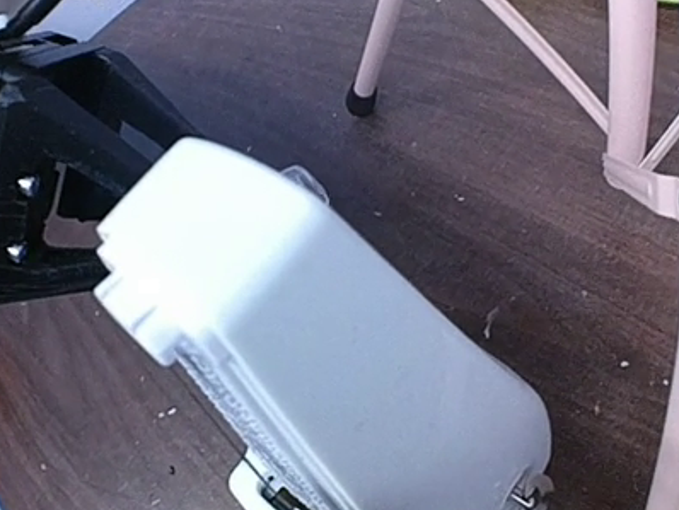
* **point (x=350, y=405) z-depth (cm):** 10
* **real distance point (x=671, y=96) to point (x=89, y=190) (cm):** 33
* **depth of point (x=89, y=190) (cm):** 20
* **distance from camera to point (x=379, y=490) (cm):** 12
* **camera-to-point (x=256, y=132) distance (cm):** 41
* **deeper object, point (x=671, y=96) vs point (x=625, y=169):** point (x=671, y=96)
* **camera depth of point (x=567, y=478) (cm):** 22
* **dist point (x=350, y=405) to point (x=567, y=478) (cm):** 17
